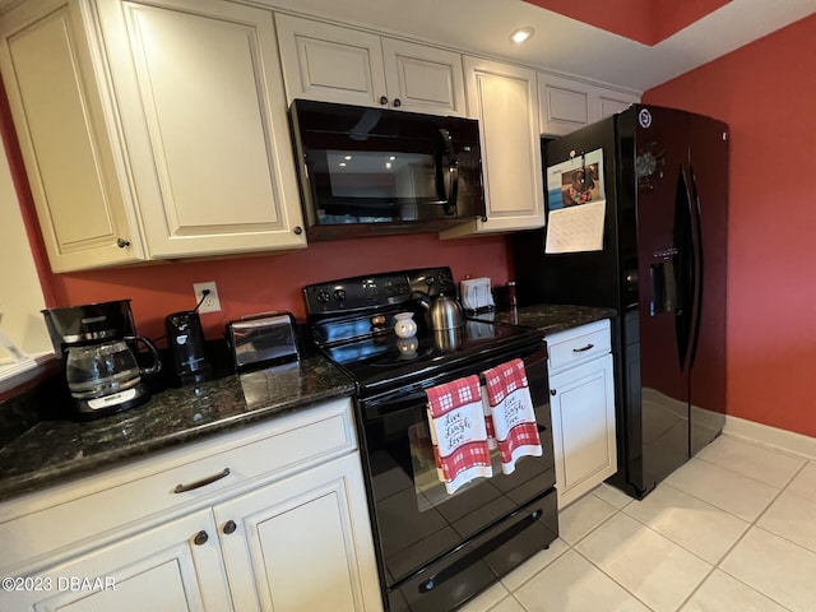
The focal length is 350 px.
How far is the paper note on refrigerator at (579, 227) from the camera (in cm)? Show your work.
Opposite edges: (546, 227), (604, 227)
Physical span ≈ 27.7 cm
Span in pixels = 604 − 546 = 58 px
Distance = focal length × physical span / span in pixels = 350 × 27.7 / 58 = 167.2 cm
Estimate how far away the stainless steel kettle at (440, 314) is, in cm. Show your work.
Opposite edges: (412, 295), (461, 325)
Physical span ≈ 26.3 cm
Span in pixels = √((461 − 412)² + (325 − 295)²) = 57 px
Distance = focal length × physical span / span in pixels = 350 × 26.3 / 57 = 161.5 cm
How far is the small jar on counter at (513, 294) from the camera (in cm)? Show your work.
Opposite edges: (511, 280), (513, 307)
Physical span ≈ 15.9 cm
Span in pixels = √((513 − 511)² + (307 − 280)²) = 27 px
Distance = focal length × physical span / span in pixels = 350 × 15.9 / 27 = 206.1 cm
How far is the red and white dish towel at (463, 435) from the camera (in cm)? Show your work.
Opposite edges: (451, 381), (467, 484)
Physical span ≈ 34.0 cm
Span in pixels = √((467 − 451)² + (484 − 381)²) = 104 px
Distance = focal length × physical span / span in pixels = 350 × 34.0 / 104 = 114.4 cm
